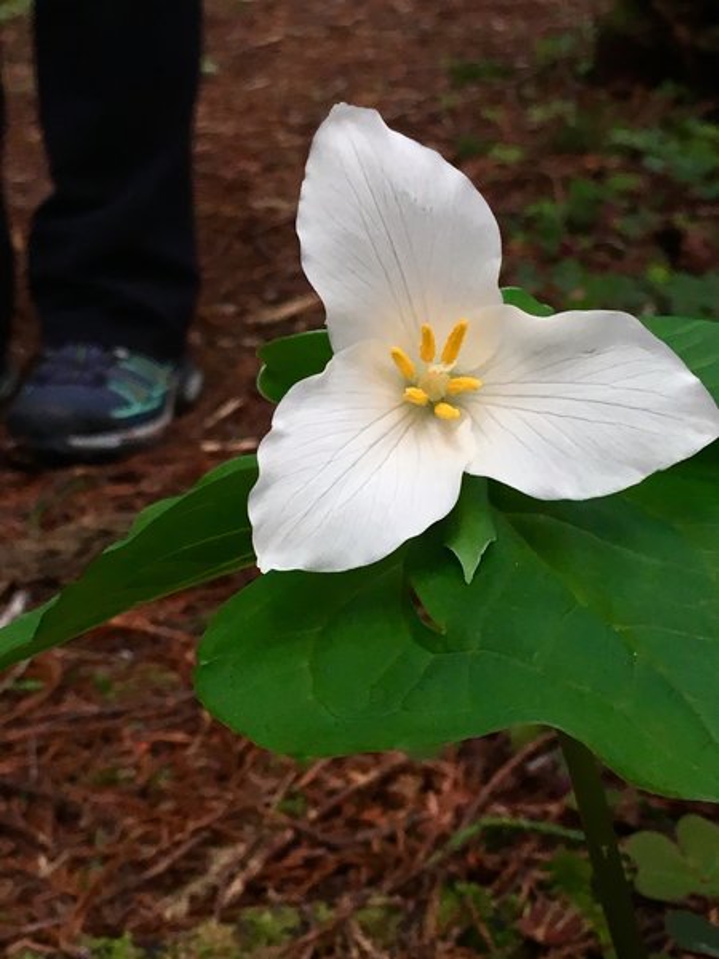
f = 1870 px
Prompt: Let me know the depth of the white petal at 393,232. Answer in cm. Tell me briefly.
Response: Maybe 33.0 centimeters.

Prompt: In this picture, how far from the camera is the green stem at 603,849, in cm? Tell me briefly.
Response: The camera is 36.6 centimeters from the green stem at 603,849.

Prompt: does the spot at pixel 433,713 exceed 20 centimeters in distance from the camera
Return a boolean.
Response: true

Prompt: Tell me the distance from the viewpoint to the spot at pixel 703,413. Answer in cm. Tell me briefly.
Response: It's 31.4 centimeters away.

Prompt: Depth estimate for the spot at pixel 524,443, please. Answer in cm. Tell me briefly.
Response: Estimated at 32.4 centimeters.

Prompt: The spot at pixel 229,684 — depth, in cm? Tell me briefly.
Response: About 32.5 centimeters from the camera.

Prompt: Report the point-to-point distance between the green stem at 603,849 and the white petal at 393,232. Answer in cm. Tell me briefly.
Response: Just about 12.8 centimeters.

